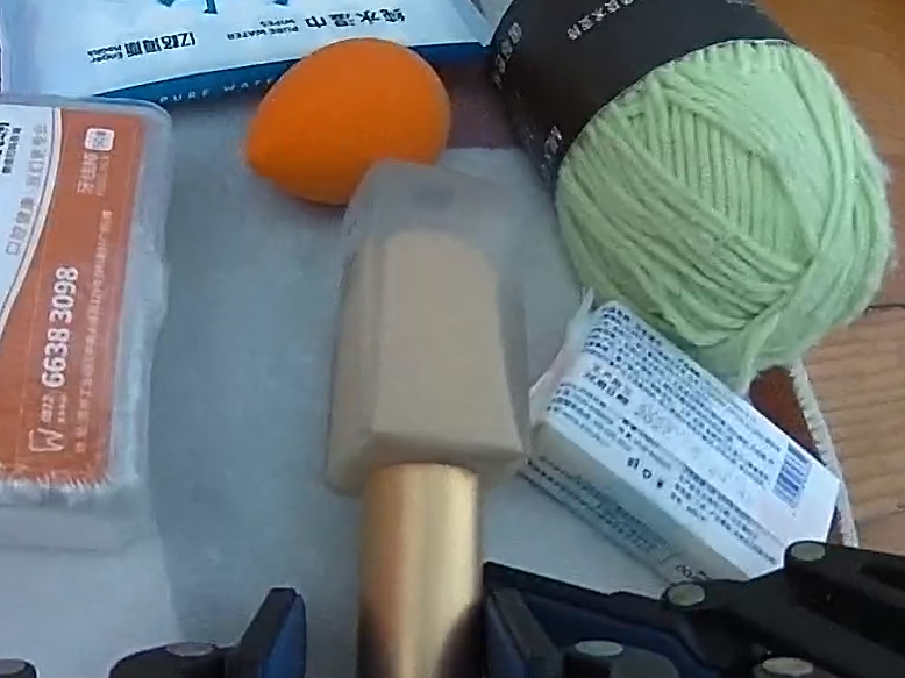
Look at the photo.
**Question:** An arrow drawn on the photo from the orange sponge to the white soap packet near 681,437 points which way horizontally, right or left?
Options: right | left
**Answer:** right

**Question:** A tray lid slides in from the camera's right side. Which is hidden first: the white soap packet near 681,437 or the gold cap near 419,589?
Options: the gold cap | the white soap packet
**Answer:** the white soap packet

